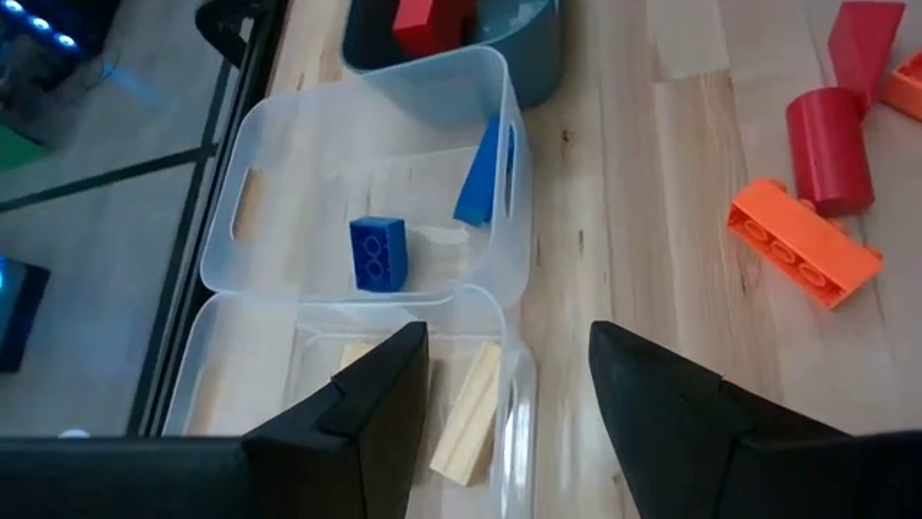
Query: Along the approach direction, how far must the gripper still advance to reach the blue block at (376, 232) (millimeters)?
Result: roughly 196 mm
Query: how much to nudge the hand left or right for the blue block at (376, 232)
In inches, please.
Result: 2.7 in to the left
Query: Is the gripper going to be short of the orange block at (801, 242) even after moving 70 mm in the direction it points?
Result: yes
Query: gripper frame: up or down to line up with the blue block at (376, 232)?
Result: down
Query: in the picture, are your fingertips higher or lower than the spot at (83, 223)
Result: lower
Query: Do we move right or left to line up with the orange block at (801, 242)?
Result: right
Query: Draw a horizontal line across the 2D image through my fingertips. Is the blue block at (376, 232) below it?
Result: no
